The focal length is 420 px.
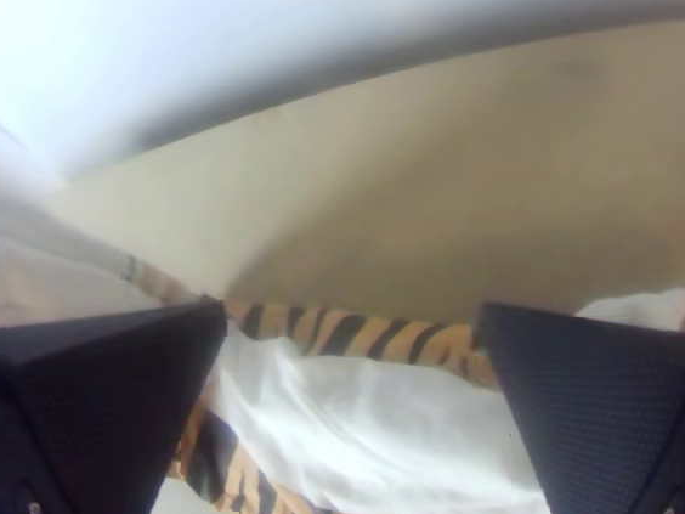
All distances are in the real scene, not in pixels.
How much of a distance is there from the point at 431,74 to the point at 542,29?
266 millimetres

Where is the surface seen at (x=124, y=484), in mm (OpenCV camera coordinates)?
(-40, 44, 62)

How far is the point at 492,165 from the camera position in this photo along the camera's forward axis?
0.278 metres

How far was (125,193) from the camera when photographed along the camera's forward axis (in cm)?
50.7

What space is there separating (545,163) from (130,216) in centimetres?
46.3

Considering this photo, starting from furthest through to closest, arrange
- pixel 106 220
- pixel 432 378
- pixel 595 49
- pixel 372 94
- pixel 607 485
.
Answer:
pixel 106 220
pixel 372 94
pixel 595 49
pixel 432 378
pixel 607 485

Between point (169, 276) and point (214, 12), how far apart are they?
0.376 meters

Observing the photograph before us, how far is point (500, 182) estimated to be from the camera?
27.1 cm

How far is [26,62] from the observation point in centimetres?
59.7

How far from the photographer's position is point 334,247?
31.8cm

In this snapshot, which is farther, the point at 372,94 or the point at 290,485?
the point at 372,94

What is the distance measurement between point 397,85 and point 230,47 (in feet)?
1.146

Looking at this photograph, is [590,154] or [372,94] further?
[372,94]

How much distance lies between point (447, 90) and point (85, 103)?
0.771 metres

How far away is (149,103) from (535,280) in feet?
2.461

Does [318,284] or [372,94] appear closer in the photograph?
[318,284]

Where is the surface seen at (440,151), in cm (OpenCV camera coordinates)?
(7.4, -7.9, 30.3)

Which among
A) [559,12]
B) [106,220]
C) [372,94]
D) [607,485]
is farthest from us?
[106,220]

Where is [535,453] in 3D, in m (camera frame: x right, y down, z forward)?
(0.041, 0.044, 0.077)

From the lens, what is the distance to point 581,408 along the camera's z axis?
63 mm

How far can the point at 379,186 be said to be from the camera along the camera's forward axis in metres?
0.318

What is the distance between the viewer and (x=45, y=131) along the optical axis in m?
0.840

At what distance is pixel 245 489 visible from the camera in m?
0.261
